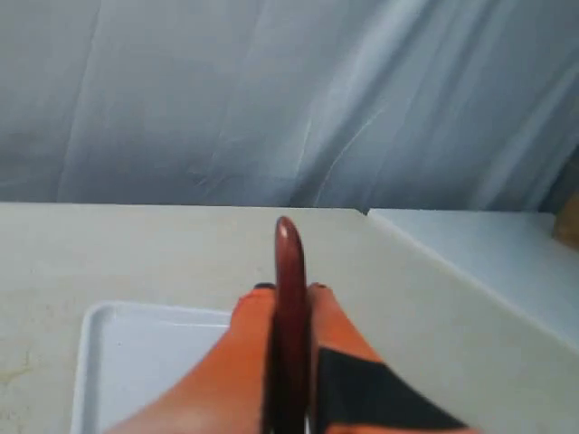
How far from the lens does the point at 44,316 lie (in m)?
0.38

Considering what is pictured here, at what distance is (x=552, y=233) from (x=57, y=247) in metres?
1.43

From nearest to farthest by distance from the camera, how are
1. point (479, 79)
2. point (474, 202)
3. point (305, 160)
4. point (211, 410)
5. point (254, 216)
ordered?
point (211, 410) → point (254, 216) → point (305, 160) → point (479, 79) → point (474, 202)

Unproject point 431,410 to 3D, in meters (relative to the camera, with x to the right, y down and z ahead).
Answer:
(0.021, 0.031, 0.066)

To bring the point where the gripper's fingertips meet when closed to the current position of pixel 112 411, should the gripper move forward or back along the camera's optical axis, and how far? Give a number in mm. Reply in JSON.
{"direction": "forward", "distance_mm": 201}

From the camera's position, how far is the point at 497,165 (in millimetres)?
1477

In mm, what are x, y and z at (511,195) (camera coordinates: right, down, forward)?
(823, -4, 1655)

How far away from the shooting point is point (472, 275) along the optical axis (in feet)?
2.73

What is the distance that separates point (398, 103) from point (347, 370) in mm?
993

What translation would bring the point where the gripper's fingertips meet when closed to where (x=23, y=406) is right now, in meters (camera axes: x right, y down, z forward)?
(-0.180, 0.109, 0.183)

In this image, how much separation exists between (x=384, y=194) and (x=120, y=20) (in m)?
0.77

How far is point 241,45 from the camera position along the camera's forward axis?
71.8 cm

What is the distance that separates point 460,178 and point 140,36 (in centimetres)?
106.2

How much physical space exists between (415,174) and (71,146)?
0.86m

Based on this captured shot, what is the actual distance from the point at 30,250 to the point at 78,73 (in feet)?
0.88

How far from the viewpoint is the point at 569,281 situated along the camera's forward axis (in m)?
1.02

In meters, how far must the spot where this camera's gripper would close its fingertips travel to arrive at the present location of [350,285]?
0.54

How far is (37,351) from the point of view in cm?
34.8

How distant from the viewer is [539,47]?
121.3 centimetres

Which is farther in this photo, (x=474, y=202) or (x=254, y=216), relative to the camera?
(x=474, y=202)

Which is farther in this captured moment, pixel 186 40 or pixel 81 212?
pixel 186 40

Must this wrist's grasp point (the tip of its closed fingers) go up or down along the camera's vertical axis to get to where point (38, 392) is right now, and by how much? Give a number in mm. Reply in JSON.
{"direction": "down", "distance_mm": 106}

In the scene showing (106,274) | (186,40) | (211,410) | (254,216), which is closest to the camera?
(211,410)

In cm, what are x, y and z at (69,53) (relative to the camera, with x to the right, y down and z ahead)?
(-28.8, -18.8, 59.1)

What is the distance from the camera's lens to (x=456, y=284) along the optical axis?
0.79 m

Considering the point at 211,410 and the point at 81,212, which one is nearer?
the point at 211,410

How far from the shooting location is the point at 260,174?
0.88m
